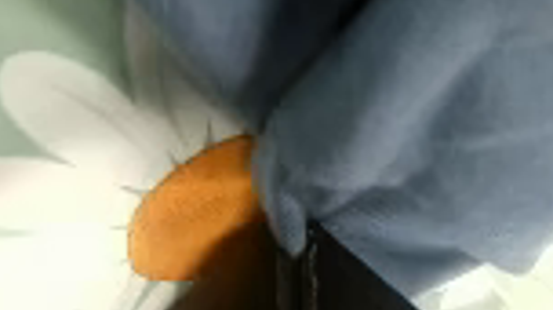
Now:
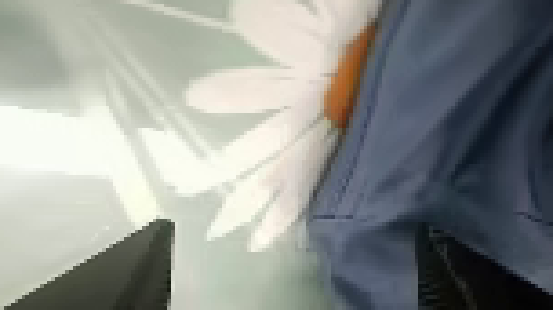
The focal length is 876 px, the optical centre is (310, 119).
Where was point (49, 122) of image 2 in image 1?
out of view
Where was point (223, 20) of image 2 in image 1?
out of view
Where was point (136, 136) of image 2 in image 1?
out of view
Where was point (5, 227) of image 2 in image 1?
out of view
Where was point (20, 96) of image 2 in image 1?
out of view
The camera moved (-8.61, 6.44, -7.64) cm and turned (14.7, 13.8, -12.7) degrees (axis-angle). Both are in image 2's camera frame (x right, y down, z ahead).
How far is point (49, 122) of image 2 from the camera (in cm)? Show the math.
Match in image 1: out of view, so can't triangulate
Depth by eye ≈ 17.3 cm
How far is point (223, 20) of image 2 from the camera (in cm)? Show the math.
Match in image 1: out of view, so can't triangulate
Depth by eye ≈ 18.5 cm
